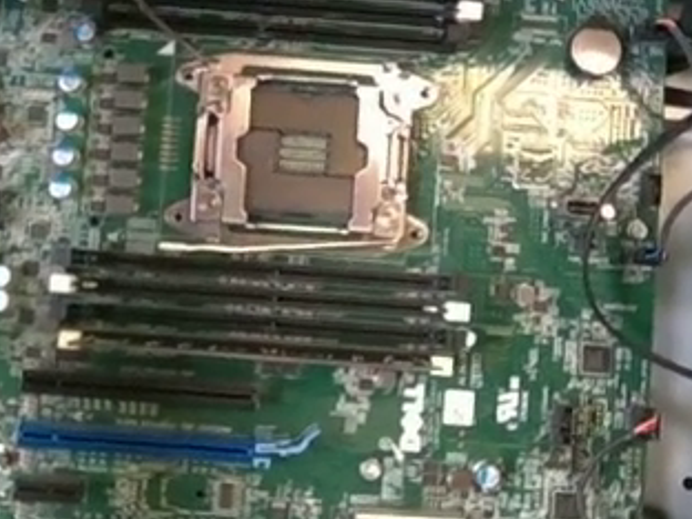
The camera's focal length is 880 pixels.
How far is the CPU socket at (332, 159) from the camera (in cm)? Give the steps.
Actual size ≈ 8.4 cm
Edges: (193, 150), (408, 164)
Size in pixels = √((408 - 193)² + (164 - 150)²) = 215 px
Depth = focal length × actual size / size in pixels = 880 × 8.4 / 215 = 34.4 cm
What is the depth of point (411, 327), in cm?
33.6
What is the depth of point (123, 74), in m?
0.339
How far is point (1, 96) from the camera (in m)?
0.344
